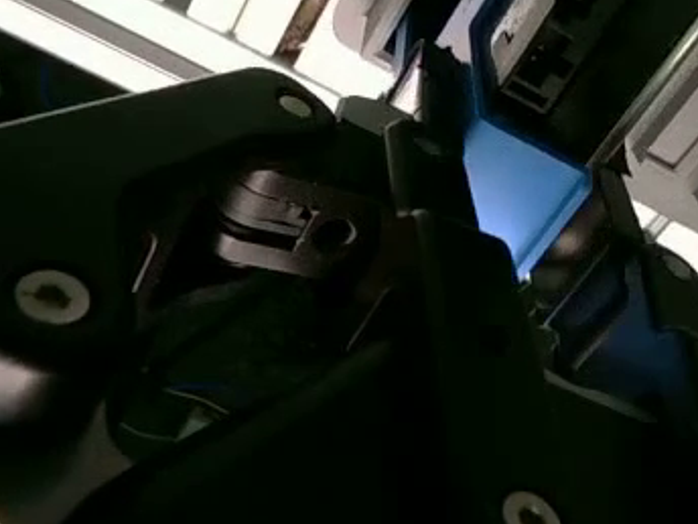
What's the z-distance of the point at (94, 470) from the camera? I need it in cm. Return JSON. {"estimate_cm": 7.0}
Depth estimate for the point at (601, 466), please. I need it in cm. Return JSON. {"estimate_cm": 8.0}
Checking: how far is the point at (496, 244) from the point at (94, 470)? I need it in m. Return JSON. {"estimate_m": 0.049}
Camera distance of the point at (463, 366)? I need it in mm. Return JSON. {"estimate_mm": 76}
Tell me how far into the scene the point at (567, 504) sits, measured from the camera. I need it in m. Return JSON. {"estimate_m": 0.068}
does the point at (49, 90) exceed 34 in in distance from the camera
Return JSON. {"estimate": true}
